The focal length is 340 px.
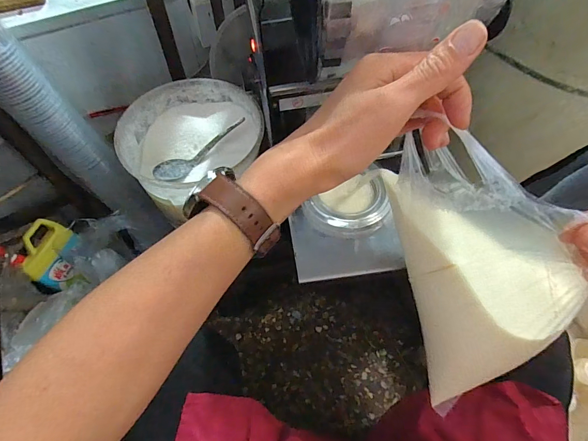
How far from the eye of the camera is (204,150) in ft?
1.765

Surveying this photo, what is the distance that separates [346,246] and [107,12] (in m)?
0.648

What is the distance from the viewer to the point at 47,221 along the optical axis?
865 mm

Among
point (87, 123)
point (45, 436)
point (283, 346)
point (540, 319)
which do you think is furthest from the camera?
point (283, 346)

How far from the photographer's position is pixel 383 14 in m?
0.236

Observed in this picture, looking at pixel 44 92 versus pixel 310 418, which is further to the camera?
pixel 310 418

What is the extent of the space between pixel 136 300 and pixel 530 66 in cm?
58.1

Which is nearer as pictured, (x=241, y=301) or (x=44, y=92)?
(x=44, y=92)

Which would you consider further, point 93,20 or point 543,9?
point 93,20

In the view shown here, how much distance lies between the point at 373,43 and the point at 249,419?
0.413 meters

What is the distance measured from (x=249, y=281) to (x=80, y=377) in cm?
79.3

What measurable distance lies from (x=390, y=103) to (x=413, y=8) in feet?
0.248

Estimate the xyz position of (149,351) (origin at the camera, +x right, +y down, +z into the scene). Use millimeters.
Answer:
(-84, 76, 195)

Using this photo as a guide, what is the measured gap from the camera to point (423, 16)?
23.6 centimetres

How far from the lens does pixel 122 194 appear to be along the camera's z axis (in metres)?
0.829

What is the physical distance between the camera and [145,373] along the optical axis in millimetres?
197

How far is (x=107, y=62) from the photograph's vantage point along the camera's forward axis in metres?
0.711

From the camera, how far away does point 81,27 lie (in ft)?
2.137

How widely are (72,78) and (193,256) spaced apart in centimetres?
69.0

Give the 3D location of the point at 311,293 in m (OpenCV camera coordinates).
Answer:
(0.046, 0.204, 0.958)

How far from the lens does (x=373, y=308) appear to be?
3.087 ft

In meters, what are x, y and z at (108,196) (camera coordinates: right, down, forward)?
(-0.447, -0.057, 0.809)

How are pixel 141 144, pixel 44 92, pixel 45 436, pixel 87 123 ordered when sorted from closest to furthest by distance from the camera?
pixel 45 436 < pixel 141 144 < pixel 44 92 < pixel 87 123
